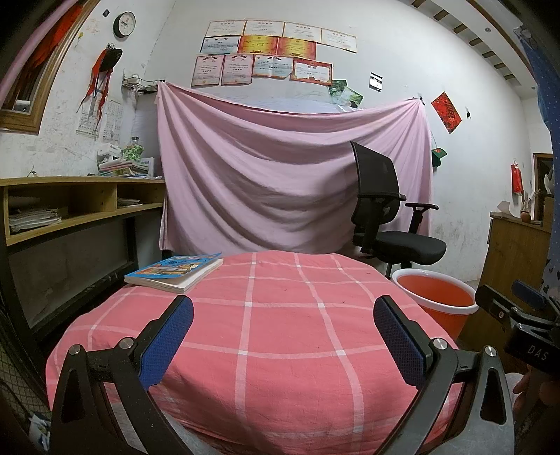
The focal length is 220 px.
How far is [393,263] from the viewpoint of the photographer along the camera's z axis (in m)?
0.99

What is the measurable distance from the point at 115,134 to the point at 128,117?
19.4cm

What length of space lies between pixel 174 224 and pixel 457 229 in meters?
2.22

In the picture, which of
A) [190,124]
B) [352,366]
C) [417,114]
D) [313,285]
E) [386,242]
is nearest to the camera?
[352,366]

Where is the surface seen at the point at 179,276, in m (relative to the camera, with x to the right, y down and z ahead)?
(-0.177, 0.070, 0.342)

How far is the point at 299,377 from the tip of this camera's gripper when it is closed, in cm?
10.9

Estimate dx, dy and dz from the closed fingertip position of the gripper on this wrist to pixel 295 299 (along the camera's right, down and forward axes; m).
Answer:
(0.022, 0.062, 0.192)

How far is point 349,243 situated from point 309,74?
1.17 m

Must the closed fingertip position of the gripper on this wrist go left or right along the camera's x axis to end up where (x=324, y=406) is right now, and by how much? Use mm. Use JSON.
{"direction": "right", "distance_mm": 38}

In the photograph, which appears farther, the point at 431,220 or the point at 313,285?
the point at 431,220

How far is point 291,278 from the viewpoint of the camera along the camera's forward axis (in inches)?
16.41

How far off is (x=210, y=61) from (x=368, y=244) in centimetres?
151.3

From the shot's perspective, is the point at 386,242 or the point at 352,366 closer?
the point at 352,366

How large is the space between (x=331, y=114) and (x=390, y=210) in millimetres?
710

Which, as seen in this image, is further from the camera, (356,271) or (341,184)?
(341,184)

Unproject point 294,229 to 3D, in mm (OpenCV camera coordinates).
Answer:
(80, -39, 1266)

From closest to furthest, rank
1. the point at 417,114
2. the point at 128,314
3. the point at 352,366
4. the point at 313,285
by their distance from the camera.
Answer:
the point at 352,366, the point at 128,314, the point at 313,285, the point at 417,114

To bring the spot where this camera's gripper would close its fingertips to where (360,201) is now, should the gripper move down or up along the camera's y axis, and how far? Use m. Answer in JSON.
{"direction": "up", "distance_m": 0.204}

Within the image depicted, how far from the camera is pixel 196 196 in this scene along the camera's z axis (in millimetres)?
1145

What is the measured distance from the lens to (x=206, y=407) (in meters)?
0.14

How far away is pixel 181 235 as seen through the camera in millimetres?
1135

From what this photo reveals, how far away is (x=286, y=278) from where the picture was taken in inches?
16.21

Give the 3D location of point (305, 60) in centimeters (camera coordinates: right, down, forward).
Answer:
(16.8, -121.2, 110.5)

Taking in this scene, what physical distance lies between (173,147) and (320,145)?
86.7 centimetres

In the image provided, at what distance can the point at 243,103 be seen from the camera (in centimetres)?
114.2

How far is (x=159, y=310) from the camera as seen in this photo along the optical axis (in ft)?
0.83

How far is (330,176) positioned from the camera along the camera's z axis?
123.3 centimetres
